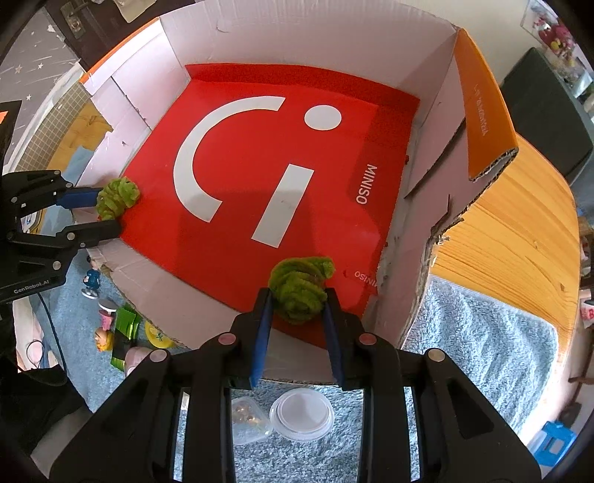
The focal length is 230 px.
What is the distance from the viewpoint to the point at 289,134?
18.4 centimetres

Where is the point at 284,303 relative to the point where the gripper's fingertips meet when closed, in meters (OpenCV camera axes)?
(-0.007, -0.003, -0.013)

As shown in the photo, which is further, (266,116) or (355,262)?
(266,116)

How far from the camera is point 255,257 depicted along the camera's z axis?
0.500ft

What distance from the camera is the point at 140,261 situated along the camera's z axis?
15.9cm

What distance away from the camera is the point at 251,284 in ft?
0.481

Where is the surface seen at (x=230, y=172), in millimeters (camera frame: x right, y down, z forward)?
(-54, -54, 180)

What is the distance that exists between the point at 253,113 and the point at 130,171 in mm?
152

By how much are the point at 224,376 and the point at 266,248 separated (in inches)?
3.94

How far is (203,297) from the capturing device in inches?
5.80

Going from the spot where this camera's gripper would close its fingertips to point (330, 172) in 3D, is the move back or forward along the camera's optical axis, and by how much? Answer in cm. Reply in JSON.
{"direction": "forward", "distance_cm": 3.8}

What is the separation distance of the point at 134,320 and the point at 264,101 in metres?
0.252

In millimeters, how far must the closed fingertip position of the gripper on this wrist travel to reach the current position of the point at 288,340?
26

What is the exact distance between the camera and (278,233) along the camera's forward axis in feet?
0.514

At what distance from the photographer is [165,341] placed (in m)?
0.156

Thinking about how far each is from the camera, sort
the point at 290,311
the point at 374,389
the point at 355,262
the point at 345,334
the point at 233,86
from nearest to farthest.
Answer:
the point at 374,389
the point at 345,334
the point at 290,311
the point at 355,262
the point at 233,86

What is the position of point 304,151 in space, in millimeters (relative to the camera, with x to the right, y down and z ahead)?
(8, -70, 176)

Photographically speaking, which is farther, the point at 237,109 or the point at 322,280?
the point at 237,109

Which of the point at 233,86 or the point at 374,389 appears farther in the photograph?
the point at 233,86

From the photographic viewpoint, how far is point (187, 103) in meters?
0.226

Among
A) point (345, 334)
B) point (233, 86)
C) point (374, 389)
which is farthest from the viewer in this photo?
point (233, 86)

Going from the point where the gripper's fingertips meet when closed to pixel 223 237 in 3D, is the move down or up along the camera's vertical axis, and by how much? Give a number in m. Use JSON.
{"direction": "up", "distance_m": 0.037}

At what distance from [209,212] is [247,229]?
0.037m

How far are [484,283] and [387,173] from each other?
0.136 m

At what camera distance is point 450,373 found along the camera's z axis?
0.052 meters

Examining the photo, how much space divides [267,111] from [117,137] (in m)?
0.179

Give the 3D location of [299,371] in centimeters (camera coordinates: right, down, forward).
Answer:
(0.2, 7.3, 11.1)
